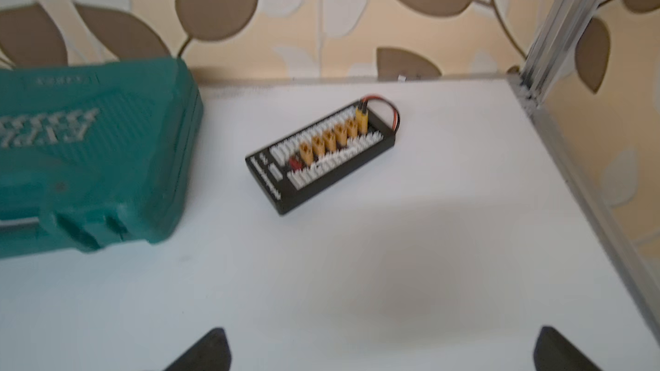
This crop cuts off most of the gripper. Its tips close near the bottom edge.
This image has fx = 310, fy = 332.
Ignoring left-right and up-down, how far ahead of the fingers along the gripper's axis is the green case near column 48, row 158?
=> 15.2 centimeters
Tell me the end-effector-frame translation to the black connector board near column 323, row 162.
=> 5.3 centimeters to the left, 3.7 centimeters down, 20.9 centimeters forward
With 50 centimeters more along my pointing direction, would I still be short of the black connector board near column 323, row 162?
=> no
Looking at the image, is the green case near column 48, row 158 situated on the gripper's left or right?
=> left
